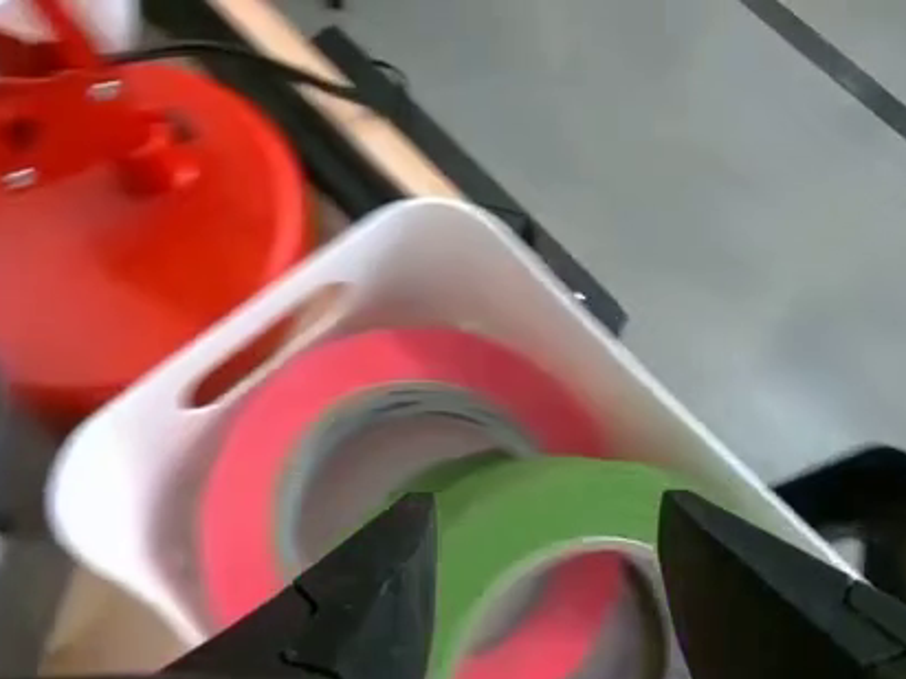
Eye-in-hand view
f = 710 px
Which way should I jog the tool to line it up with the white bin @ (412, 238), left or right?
To center on the white bin @ (412, 238), the arm must translate left.
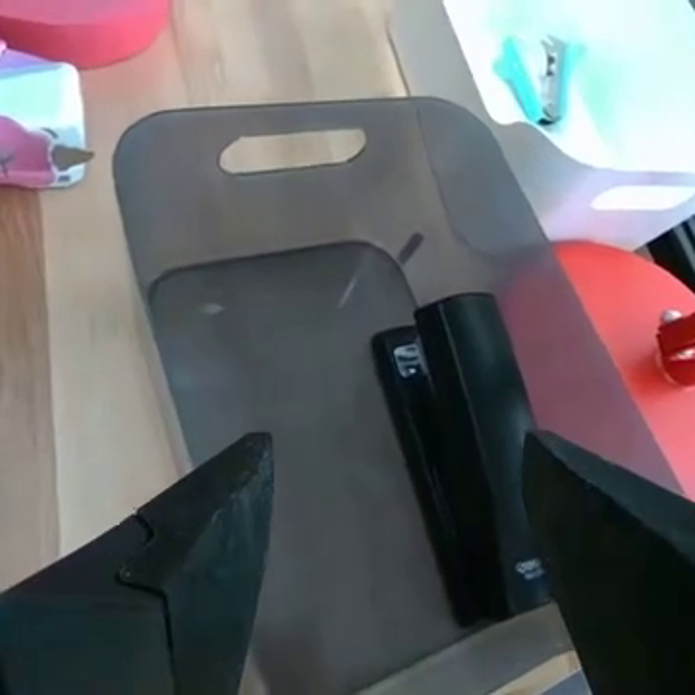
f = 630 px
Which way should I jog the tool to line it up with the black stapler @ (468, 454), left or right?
To center on the black stapler @ (468, 454), the arm must translate right.
